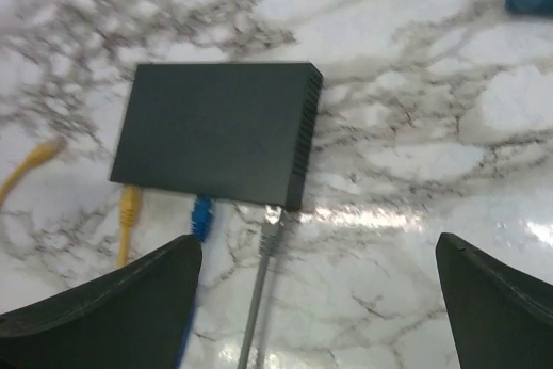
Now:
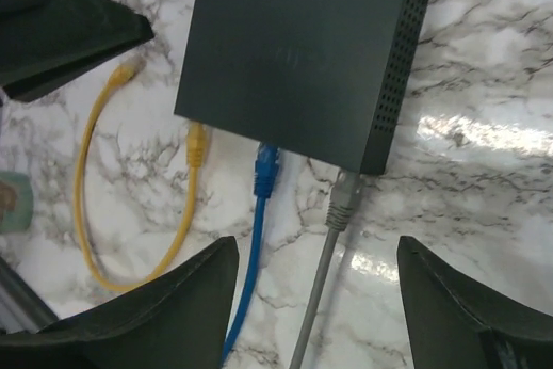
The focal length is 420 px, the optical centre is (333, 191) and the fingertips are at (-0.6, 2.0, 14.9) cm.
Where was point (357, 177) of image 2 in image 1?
[282, 212]
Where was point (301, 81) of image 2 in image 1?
[231, 144]
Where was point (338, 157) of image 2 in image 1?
[266, 197]
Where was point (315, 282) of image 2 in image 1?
[252, 305]
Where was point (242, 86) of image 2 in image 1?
[179, 152]
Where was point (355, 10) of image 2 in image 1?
[272, 92]
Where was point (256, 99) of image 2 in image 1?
[192, 161]
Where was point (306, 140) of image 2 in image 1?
[238, 187]
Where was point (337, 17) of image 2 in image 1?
[259, 97]
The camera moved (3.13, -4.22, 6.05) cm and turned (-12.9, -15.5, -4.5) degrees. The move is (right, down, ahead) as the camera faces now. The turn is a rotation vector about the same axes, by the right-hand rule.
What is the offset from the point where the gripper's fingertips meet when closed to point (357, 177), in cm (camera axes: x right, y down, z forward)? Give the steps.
Same point in image 1: (282, 212)
Lens distortion: small
Corrected for the turn = (282, 212) rotated by (12.9, 15.5, 4.5) degrees = (399, 116)
Shift in y = 116 − 177 = -61 px
Pixels from centre = 116 − 191 = -75 px
Depth = (focal length × move down − pixels from centre × move ahead) ÷ shift = (420 × (-4.22) − (-75) × 6.05) ÷ (-61) = (-1772.4 − (-453.75)) ÷ (-61) = -1318.65 ÷ (-61) = 21.6 cm
Right of the camera = (x − centre x) × depth ÷ focal length = (357 − 333) × 21.6 ÷ 420 = 1.2 cm
Down from the camera = (y − centre y) × depth ÷ focal length = (177 − 191) × 21.6 ÷ 420 = -0.7 cm
From the fingertips = (right, down, depth) − fingertips = (1.2, -0.7, 21.6) − (-0.6, 2.0, 14.9) = (1.8, -2.7, 6.7) cm
Between the fingers? no
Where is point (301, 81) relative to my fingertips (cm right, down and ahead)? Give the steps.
Same point in image 1: (231, 144)
Lens distortion: small
Corrected for the turn = (231, 144) rotated by (12.9, 15.5, 4.5) degrees = (353, 43)
Shift in x = 353 − 301 = 52 px
Pixels from centre = 353 − 333 = 20 px
Depth = (focal length × move right − pixels from centre × move ahead) ÷ shift = (420 × 3.13 − 20 × 6.05) ÷ 52 = (1314.6 − 121) ÷ 52 = 1193.6 ÷ 52 = 23.0 cm
Right of the camera = (x − centre x) × depth ÷ focal length = (301 − 333) × 23.0 ÷ 420 = -1.8 cm
Down from the camera = (y − centre y) × depth ÷ focal length = (81 − 191) × 23.0 ÷ 420 = -6.0 cm
From the fingertips = (right, down, depth) − fingertips = (-1.8, -6.0, 23.0) − (-0.6, 2.0, 14.9) = (-1.2, -8.0, 8.1) cm
Between the fingers? no
